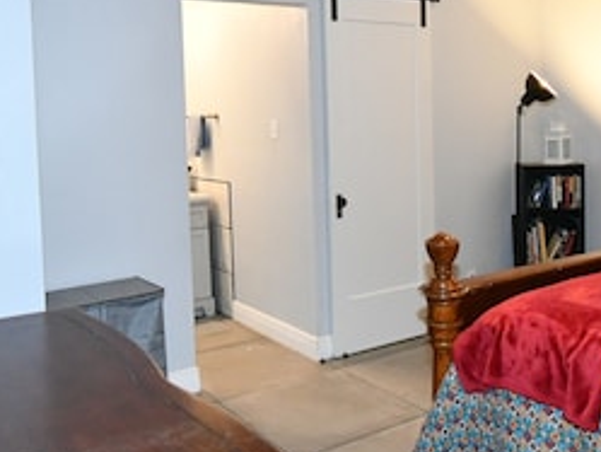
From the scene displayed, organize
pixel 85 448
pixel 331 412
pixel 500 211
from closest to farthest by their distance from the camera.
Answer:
pixel 85 448
pixel 331 412
pixel 500 211

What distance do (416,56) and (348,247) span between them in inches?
52.0

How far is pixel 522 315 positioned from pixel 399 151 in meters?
2.21

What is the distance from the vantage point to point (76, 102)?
317 cm

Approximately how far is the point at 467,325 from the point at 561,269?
544mm

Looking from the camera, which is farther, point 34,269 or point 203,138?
point 203,138

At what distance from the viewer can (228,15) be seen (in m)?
4.44

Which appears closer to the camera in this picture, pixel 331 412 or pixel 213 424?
pixel 213 424

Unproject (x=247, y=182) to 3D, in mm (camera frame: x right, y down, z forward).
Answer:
(-362, -323, 4592)

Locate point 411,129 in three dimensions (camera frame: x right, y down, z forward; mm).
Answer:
(732, -648, 4258)

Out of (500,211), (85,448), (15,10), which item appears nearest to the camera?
(85,448)

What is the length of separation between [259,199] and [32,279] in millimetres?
2397

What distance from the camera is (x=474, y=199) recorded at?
4.70 meters

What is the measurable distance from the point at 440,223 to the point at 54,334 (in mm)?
3205

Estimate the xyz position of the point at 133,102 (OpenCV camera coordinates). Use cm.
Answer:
(-84, -64, 331)

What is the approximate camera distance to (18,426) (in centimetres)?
126

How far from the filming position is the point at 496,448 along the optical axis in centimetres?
219

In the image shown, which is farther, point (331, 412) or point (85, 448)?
point (331, 412)

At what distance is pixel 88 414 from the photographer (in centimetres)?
130

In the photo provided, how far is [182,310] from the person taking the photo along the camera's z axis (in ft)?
11.9

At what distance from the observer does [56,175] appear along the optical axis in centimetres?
316

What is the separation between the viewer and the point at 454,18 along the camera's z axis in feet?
14.4

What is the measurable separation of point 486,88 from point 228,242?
2176mm
